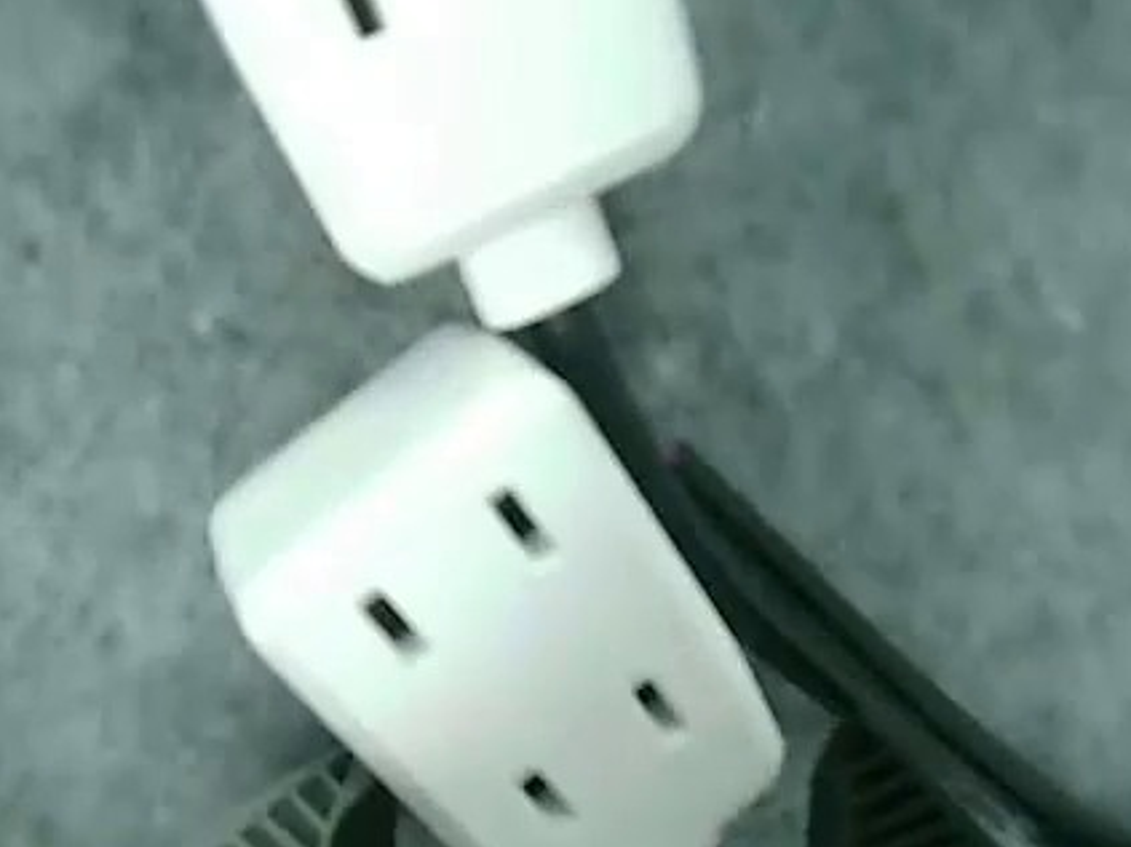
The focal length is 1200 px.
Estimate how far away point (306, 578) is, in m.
0.089
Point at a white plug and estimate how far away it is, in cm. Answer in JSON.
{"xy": [461, 70], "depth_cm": 7.5}
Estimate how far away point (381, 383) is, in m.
0.097
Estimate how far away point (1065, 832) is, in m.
0.144
